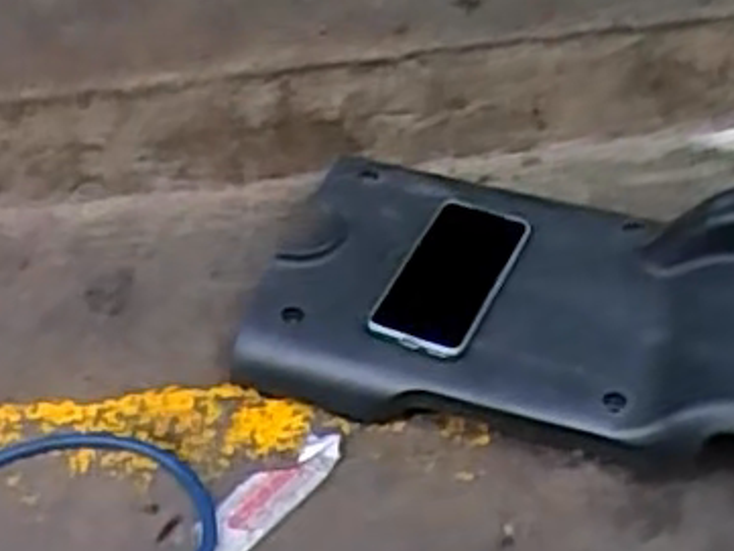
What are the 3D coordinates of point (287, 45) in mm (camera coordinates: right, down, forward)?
(-67, -194, 986)

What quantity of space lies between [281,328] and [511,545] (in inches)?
9.41

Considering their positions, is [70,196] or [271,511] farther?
[70,196]

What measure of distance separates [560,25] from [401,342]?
318mm

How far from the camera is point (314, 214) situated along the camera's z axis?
38.71 inches

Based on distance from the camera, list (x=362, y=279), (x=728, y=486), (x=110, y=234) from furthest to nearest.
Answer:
(x=110, y=234), (x=362, y=279), (x=728, y=486)

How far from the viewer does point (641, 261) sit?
2.996 ft

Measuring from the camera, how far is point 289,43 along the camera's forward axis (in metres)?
0.987

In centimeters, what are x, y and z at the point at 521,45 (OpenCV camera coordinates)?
(13.1, -19.6, 100.4)

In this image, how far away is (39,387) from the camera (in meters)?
0.896

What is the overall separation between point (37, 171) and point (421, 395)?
0.415m

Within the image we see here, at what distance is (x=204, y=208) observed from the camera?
105.2 cm

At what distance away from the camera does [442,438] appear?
86.8 cm

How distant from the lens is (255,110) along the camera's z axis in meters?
1.005

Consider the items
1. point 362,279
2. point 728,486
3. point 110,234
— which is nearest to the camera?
point 728,486

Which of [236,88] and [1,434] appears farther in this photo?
[236,88]

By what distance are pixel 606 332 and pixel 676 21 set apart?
304mm

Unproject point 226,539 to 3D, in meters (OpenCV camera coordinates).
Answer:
(-0.097, 0.182, 0.802)

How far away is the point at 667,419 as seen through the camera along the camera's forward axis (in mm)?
804

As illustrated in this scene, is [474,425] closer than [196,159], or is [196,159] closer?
[474,425]

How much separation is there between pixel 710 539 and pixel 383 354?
0.260 metres

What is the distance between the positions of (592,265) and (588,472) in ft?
0.538

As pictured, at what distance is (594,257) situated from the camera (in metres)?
0.922
